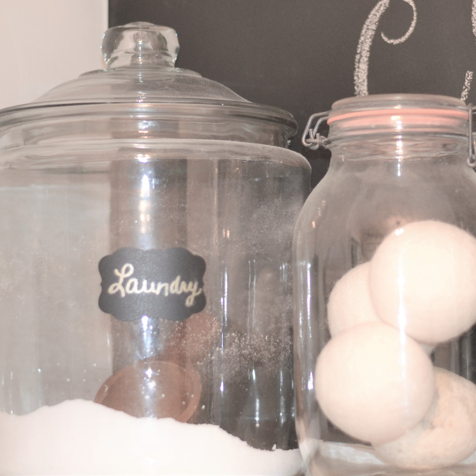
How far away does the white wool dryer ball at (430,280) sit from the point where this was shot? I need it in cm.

approximately 56.0 centimetres

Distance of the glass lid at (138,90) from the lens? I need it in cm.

approximately 62.8 centimetres

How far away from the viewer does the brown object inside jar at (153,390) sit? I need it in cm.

approximately 58.1 centimetres

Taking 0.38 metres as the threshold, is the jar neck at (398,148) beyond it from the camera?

yes

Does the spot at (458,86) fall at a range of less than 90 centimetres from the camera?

yes

